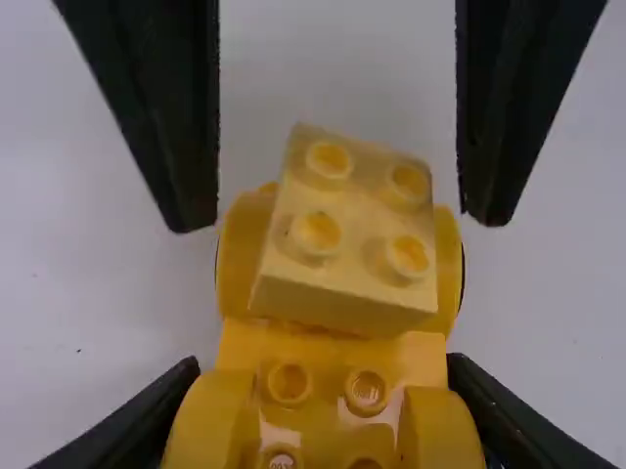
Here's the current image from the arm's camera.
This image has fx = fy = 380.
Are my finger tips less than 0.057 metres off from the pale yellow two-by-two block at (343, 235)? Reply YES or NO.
YES

